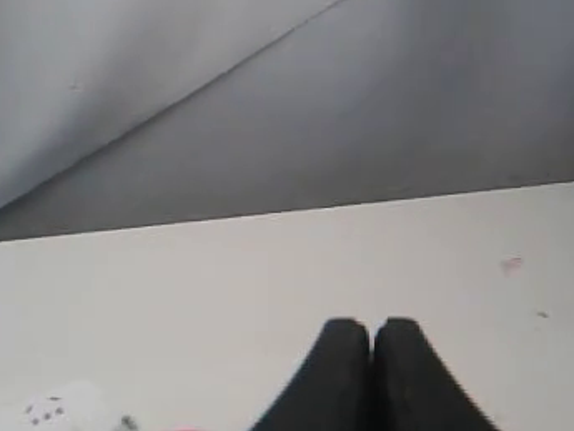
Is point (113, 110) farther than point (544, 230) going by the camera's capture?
Yes

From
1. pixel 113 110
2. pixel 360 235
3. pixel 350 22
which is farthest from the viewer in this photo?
pixel 113 110

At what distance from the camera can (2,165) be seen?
99.0 cm

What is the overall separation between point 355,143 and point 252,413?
510 mm

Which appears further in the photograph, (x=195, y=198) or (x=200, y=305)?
(x=195, y=198)

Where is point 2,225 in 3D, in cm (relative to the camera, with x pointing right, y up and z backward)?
(-34.0, -1.1, -102.7)

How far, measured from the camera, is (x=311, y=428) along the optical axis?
0.085 m

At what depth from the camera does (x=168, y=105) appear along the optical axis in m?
0.938

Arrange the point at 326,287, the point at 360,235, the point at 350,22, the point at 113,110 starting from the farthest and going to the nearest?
the point at 113,110, the point at 350,22, the point at 360,235, the point at 326,287

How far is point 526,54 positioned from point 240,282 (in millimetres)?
447

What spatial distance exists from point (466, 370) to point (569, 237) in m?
0.175

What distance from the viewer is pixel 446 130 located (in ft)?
3.016

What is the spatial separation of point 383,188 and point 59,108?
38.0 cm

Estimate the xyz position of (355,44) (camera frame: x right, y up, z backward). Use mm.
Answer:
(74, 187, -886)

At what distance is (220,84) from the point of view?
0.921m

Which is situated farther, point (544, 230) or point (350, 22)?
point (350, 22)

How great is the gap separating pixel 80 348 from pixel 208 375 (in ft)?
0.354

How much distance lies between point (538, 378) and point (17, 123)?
2.308ft

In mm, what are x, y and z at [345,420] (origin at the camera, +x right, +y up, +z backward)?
(6, -22, -87)

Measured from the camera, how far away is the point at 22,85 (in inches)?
37.09

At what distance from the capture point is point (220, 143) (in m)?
0.954

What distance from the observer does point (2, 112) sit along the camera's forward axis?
37.74 inches

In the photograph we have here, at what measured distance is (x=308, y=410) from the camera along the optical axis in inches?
3.51
